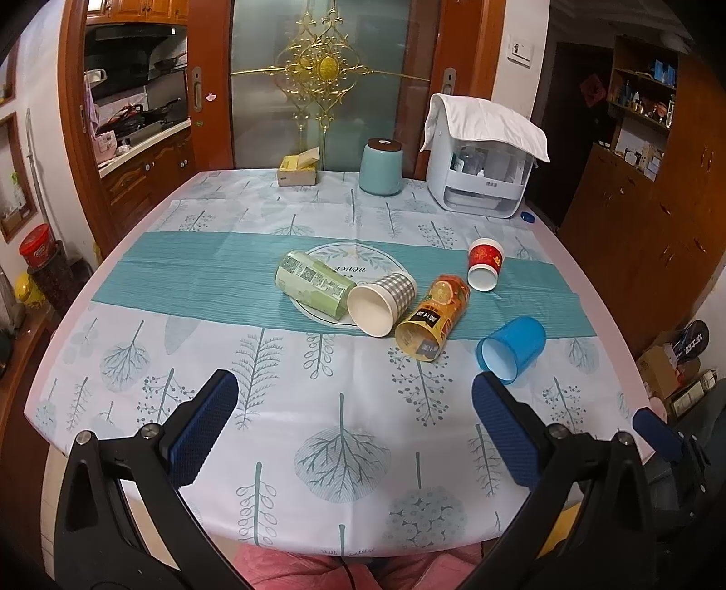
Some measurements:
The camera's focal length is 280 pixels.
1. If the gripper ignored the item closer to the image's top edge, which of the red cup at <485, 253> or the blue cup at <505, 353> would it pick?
the blue cup
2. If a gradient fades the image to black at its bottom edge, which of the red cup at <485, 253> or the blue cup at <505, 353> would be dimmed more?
the blue cup
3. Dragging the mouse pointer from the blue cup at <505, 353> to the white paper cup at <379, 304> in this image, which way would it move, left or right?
left
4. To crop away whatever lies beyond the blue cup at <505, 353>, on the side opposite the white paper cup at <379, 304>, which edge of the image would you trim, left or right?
right
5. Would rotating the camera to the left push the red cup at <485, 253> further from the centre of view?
yes
